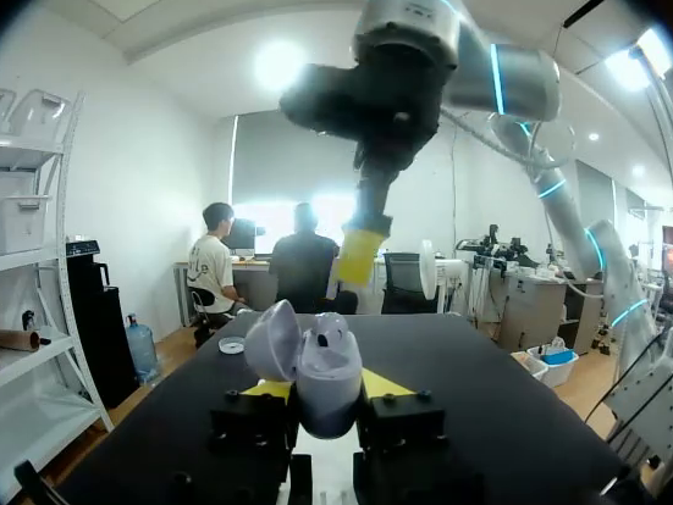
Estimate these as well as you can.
Operator: For my depth test, please say which of the surface at 334,129 and the surface at 287,426 is the farther object.
Robot: the surface at 334,129
Operator: What's the z-distance of the surface at 253,75 from the camera?
Robot: 196 cm
Operator: Depth reading at the surface at 396,201?
Robot: 275 cm
Operator: Say which is more distant from the camera: the surface at 170,88 or the surface at 219,349.
Robot: the surface at 170,88
Operator: Tell me how far into the scene the surface at 127,153 sits, measured from the camera.
Robot: 147 cm
